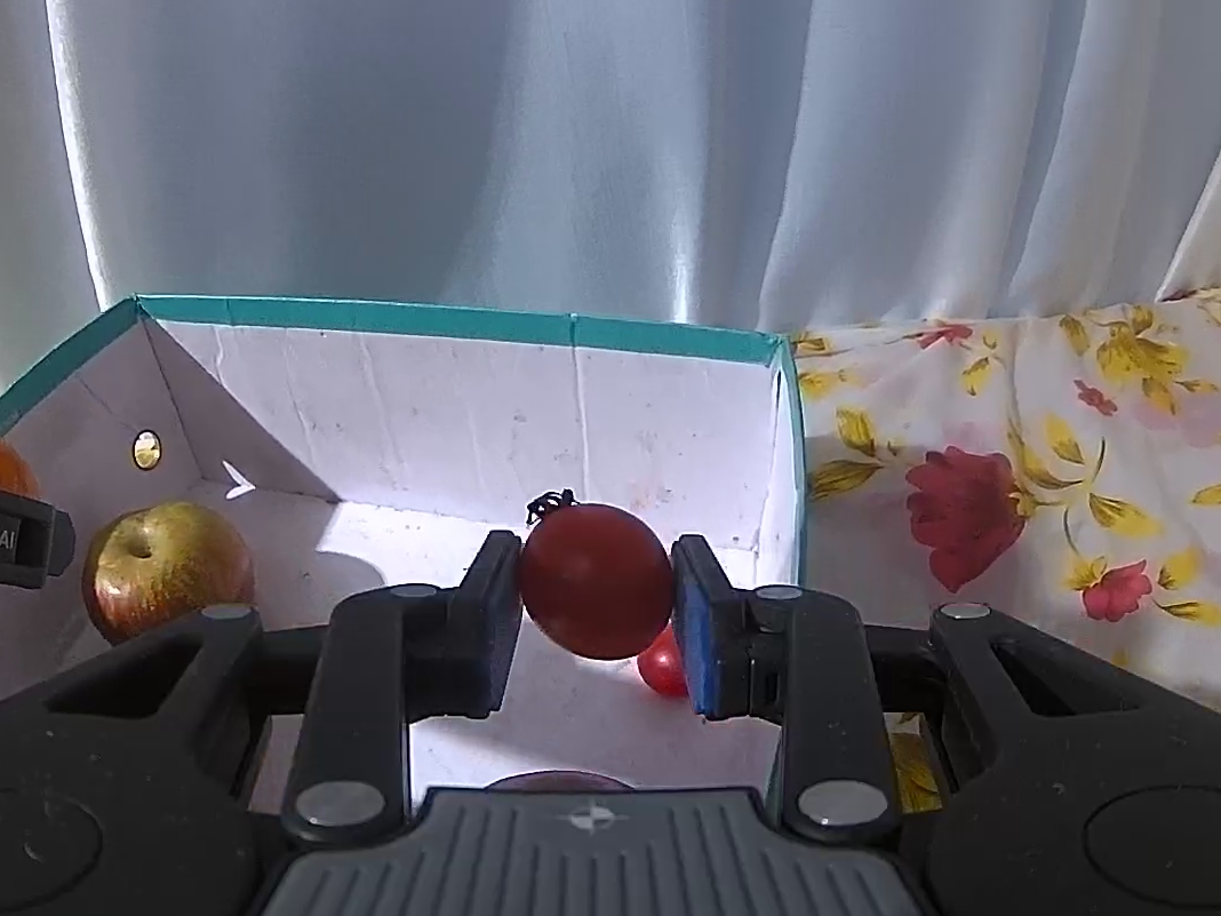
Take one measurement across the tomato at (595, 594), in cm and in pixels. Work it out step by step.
Real size ≈ 2.5 cm
Opposite edges: (590, 659), (603, 504)
Size in pixels = √((603 − 590)² + (659 − 504)²) = 156 px
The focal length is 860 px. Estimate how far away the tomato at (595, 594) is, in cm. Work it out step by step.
Distance from the camera = focal length × real size / size in pixels = 860 × 2.5 / 156 = 13.8 cm
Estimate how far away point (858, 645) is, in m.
0.08
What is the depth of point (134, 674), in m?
0.07
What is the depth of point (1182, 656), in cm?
26.8
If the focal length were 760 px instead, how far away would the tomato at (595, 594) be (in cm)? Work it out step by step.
Distance from the camera = focal length × real size / size in pixels = 760 × 2.5 / 156 = 12.2 cm
